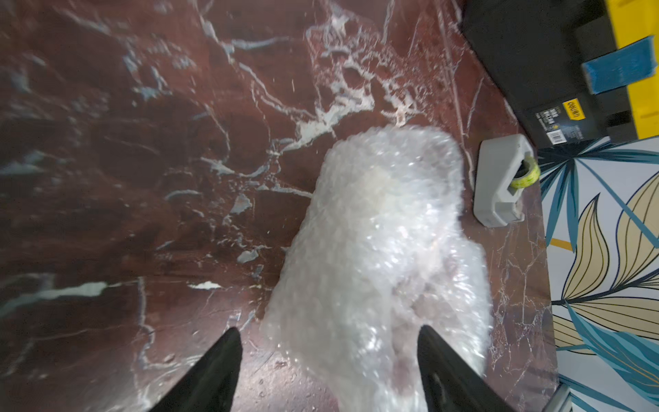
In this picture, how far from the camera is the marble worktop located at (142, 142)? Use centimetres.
12.4 centimetres
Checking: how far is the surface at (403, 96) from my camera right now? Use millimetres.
253 millimetres
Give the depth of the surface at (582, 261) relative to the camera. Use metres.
0.482 metres
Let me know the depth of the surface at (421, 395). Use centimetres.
10.2 centimetres
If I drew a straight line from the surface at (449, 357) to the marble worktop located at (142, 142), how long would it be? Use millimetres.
167 millimetres
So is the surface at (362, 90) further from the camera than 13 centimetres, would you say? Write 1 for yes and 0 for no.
1
